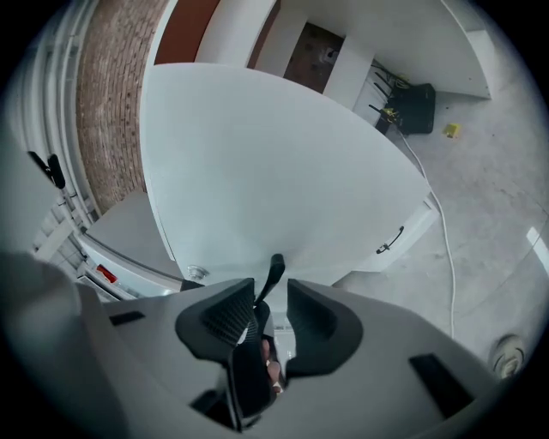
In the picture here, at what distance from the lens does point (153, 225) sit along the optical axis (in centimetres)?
56.4

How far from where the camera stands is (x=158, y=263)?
437 mm

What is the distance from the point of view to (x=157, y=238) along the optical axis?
52.1cm

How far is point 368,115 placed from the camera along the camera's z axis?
17.32 inches

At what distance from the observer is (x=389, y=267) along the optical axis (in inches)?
15.99

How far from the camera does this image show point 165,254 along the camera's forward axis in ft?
1.59

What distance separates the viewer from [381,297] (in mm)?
372

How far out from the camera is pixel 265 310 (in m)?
0.13
